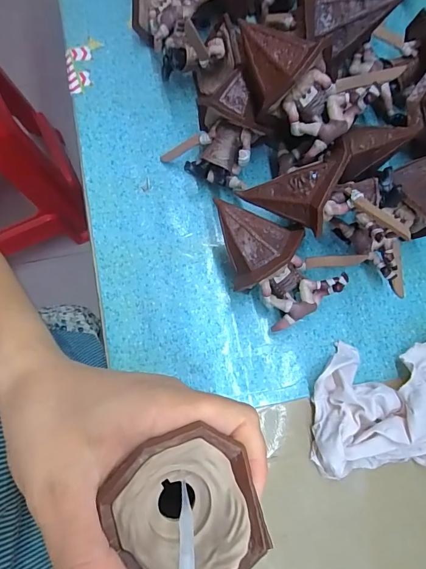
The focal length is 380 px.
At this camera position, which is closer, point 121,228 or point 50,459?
point 50,459

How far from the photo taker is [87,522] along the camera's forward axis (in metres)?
0.142

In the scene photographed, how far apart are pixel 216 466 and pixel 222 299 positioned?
0.159 meters

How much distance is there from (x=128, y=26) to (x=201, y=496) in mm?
411

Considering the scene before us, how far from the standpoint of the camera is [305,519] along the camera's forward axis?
0.268 meters

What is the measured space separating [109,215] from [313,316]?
0.624 feet

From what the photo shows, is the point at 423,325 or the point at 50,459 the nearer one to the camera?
the point at 50,459

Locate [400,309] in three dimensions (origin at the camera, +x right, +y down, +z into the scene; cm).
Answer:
(15.2, 2.0, 30.5)

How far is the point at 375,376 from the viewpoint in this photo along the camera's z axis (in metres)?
0.291

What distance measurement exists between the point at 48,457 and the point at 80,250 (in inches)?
41.04

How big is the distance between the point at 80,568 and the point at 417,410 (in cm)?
22.0

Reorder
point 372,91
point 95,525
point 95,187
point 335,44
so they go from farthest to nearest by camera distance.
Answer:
point 95,187, point 335,44, point 372,91, point 95,525

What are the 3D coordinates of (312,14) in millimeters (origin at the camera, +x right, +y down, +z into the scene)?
(71, -193, 271)

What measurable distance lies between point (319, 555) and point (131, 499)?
0.605 feet

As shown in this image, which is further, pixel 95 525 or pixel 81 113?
pixel 81 113

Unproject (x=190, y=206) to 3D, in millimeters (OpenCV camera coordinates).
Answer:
(-20, -67, 325)

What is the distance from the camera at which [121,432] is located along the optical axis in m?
0.157

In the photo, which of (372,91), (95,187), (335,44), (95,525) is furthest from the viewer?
(95,187)

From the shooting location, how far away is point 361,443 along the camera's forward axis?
0.261 m

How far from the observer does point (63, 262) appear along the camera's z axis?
3.694 ft

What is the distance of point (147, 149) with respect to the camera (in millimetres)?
337

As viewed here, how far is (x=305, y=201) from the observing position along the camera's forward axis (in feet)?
0.803

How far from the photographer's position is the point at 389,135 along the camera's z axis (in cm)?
28.0
